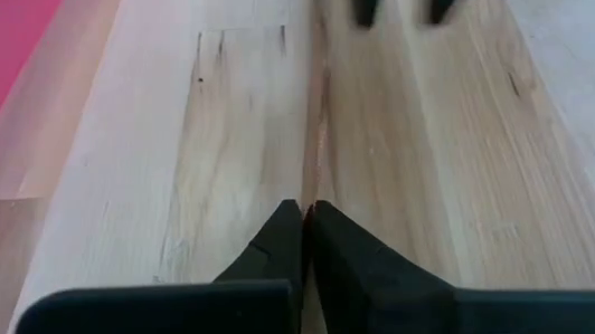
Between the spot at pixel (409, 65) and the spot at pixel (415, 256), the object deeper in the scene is the spot at pixel (409, 65).
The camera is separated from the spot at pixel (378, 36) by 14.3 cm.
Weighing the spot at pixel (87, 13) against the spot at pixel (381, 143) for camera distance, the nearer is the spot at pixel (381, 143).
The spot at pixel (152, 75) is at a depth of 13.9 cm.
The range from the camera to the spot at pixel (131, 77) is 14.0 cm.
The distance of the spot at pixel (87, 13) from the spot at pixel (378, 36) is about 12.9 cm.
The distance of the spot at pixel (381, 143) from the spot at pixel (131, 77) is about 10.0 cm.
